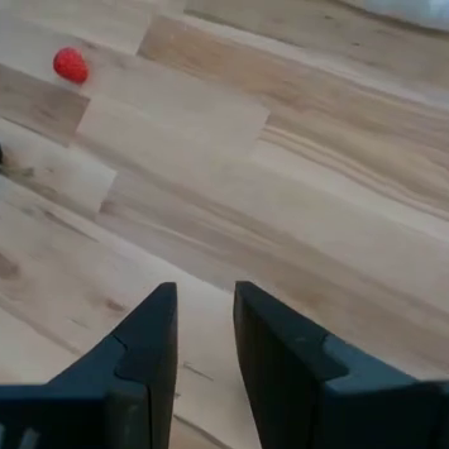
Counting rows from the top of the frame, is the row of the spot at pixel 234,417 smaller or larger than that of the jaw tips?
Larger.
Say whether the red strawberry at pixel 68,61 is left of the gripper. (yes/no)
yes
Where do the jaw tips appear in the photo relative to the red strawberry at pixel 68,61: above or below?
Below.
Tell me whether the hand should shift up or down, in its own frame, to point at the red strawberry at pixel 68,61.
Up.
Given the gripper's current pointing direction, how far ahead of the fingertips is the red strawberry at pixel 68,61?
25.4 centimeters.
